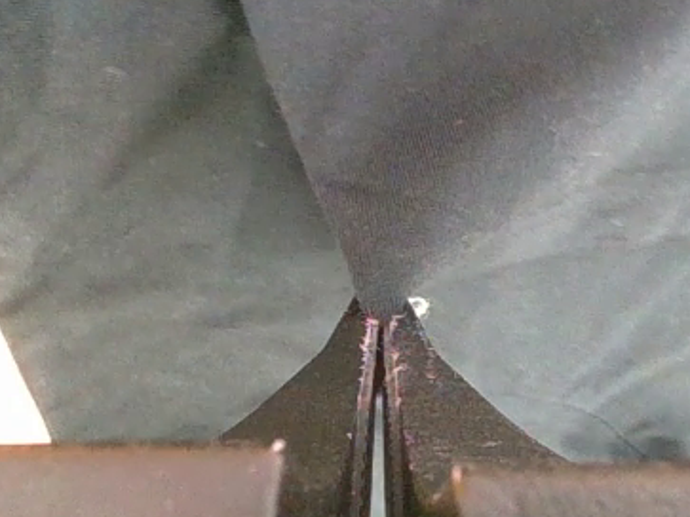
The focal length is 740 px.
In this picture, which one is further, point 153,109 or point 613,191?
point 613,191

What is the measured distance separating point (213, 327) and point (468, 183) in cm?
8.0

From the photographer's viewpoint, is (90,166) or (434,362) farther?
(90,166)

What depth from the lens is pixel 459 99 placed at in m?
0.178

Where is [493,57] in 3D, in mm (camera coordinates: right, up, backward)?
(36, 49, -177)

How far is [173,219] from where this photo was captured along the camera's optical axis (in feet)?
0.617

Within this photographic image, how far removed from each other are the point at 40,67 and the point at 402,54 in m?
0.081

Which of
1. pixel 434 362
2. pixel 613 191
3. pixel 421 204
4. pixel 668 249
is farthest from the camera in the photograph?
pixel 668 249

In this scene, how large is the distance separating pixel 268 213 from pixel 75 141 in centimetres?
5.0

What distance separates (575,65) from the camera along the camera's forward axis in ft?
0.584

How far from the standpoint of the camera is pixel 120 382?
0.210 metres

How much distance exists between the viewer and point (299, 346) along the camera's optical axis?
21.6 cm

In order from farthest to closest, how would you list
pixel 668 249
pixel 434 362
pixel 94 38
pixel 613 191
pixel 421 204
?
pixel 668 249, pixel 613 191, pixel 421 204, pixel 94 38, pixel 434 362

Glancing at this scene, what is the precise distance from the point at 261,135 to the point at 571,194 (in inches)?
3.50

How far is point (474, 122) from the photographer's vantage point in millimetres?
179

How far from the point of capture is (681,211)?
22.7 cm

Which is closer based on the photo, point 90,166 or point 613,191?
point 90,166

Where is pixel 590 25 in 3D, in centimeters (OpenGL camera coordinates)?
(6.1, 5.7, -17.6)

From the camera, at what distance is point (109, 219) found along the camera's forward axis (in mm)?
183

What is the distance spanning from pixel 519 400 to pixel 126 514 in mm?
241

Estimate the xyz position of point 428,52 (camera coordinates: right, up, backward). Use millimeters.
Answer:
(20, 50, -176)

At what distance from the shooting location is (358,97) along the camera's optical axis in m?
0.177

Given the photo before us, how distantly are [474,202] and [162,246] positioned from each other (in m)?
0.079
